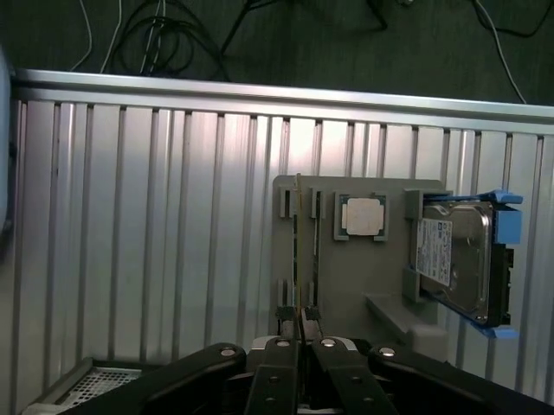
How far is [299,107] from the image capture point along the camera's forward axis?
0.42 metres

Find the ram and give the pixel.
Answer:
(299, 260)

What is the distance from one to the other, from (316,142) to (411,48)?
1.09 m

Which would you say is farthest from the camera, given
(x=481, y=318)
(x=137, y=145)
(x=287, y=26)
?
(x=287, y=26)

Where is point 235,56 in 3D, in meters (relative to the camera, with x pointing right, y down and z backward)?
(-0.148, -0.572, -1.248)

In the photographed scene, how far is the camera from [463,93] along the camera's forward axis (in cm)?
126.9

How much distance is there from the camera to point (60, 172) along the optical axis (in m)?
0.41

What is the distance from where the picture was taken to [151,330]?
1.381 feet

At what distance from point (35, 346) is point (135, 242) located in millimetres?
180

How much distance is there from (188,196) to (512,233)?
0.33 metres

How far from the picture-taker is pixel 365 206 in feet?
1.31

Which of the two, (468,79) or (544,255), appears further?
(468,79)

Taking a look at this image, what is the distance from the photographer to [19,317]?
417 millimetres

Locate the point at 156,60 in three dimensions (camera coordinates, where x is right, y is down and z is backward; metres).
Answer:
(-0.445, -0.564, -1.256)

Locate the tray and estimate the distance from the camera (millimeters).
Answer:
[381, 277], 415 millimeters

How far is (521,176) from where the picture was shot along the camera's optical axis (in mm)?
426

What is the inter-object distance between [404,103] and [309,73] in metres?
0.92

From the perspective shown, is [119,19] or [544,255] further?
[119,19]

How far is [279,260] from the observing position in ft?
1.35
